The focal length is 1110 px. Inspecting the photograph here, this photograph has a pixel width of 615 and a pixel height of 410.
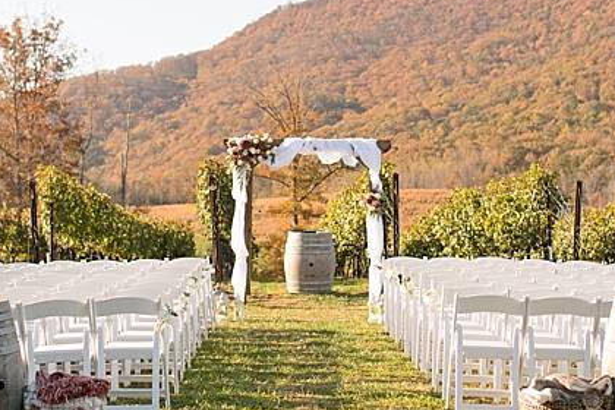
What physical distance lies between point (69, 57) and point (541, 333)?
31031 mm

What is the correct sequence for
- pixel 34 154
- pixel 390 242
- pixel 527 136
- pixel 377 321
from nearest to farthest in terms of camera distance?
pixel 377 321
pixel 390 242
pixel 34 154
pixel 527 136

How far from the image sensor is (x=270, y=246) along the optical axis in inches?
876

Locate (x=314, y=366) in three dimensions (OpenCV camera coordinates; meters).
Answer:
(0.06, 1.37, 9.50)

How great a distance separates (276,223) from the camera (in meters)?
39.1

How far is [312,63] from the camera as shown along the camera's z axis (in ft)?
198

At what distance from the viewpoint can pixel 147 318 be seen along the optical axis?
31.8ft

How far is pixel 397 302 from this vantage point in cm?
1117

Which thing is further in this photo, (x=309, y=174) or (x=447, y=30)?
(x=447, y=30)

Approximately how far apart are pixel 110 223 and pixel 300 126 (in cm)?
821

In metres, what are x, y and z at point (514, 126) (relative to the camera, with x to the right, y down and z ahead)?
(8.59, -3.25, 46.05)

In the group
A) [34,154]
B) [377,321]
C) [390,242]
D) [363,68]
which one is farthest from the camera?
[363,68]

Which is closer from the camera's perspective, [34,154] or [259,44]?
[34,154]

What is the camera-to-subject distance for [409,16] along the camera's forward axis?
63146 millimetres

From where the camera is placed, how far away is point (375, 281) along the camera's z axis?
14.4 metres

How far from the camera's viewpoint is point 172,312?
7935mm

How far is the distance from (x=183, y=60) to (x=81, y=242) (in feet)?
148

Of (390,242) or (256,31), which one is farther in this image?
(256,31)

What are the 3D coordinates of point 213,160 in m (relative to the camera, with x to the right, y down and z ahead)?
(-1.65, -0.78, 19.34)

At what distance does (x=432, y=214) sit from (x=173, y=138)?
117ft

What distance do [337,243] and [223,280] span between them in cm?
252

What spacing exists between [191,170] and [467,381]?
41.0 meters

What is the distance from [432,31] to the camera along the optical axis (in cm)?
6075
